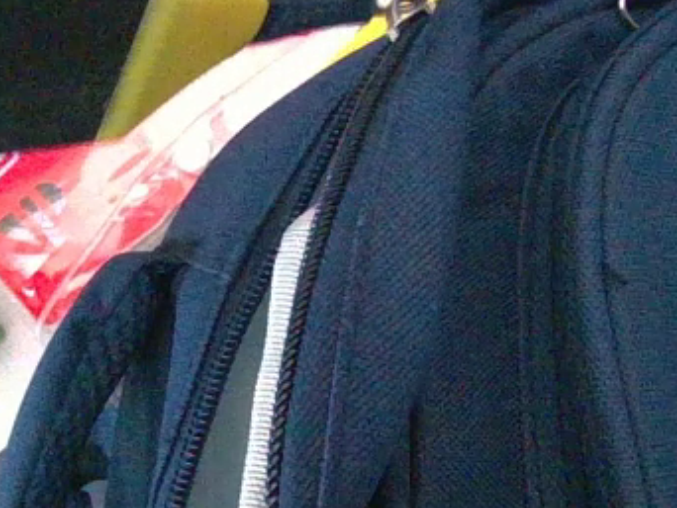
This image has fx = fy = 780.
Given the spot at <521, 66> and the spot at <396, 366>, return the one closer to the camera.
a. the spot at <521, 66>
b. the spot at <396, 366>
b. the spot at <396, 366>
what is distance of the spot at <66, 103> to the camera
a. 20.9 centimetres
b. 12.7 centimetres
b. 12.7 centimetres
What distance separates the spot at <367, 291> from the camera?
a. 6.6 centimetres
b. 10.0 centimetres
b. 10.0 centimetres
